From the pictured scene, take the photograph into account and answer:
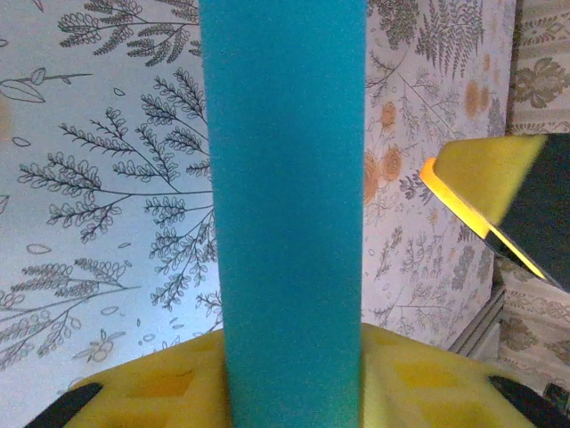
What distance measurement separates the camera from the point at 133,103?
13.7 cm

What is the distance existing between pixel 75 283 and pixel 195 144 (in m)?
0.07

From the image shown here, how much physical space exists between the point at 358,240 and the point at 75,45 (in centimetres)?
12.1

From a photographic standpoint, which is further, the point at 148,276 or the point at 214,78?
the point at 148,276

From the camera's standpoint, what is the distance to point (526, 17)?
48.0 cm

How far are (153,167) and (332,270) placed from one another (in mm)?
106

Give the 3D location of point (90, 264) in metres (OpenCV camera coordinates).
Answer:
(-0.077, 0.019, 0.134)

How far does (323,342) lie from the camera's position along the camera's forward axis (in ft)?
0.23

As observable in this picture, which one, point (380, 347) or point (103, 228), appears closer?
point (380, 347)

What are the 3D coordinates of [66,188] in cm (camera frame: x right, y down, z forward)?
(-8.0, -0.9, 12.5)

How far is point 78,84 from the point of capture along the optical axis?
0.403ft

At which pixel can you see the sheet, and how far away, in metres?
[285,178], 0.061 metres

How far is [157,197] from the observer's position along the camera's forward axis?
149 millimetres

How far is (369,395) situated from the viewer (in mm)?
70

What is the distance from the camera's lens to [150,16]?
136mm

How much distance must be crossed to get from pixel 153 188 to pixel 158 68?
4.9 cm

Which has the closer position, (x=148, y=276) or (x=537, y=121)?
(x=148, y=276)

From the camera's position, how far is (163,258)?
155 mm
